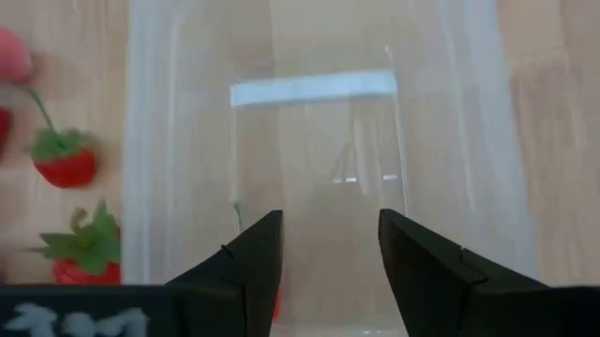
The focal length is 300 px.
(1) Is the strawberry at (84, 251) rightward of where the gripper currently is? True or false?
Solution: false
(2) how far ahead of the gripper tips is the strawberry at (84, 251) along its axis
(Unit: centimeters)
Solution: Looking down the gripper's axis, the fingertips are behind the strawberry at (84, 251) by 0.9 centimeters.
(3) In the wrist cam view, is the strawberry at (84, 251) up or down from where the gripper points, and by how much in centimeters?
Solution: In the end effector frame, the vertical misalignment between the approach axis and the strawberry at (84, 251) is 2.0 centimeters down.
